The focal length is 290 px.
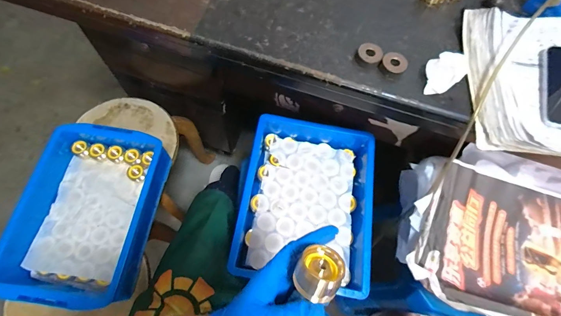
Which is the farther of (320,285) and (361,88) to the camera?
(361,88)

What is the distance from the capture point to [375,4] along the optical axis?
1.751ft

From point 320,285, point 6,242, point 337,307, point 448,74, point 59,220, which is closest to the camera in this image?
point 320,285

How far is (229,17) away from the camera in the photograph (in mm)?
489

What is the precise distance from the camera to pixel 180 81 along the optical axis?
0.844m

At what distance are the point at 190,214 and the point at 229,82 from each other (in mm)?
392

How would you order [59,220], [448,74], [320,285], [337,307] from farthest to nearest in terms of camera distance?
[337,307] → [59,220] → [448,74] → [320,285]

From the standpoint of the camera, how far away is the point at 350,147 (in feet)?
2.301

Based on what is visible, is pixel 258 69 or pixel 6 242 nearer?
pixel 258 69

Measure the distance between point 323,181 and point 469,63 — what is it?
346 mm

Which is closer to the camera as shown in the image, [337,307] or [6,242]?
[6,242]

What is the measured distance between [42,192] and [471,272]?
86.8 centimetres

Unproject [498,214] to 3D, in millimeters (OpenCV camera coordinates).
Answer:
(419, 110, 570)

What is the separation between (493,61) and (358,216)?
0.364 m

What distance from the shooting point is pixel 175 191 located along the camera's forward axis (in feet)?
3.828

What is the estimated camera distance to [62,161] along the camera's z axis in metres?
0.634

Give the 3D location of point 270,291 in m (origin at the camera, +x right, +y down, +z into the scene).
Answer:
(-0.010, 0.129, 0.279)

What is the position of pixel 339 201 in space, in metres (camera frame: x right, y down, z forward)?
(0.128, 0.095, 0.640)

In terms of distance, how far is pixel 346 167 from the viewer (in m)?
0.669

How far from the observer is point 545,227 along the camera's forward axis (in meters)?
0.573

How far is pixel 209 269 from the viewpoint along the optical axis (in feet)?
1.800

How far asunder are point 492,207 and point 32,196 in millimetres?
914

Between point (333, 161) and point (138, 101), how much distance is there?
0.555 meters
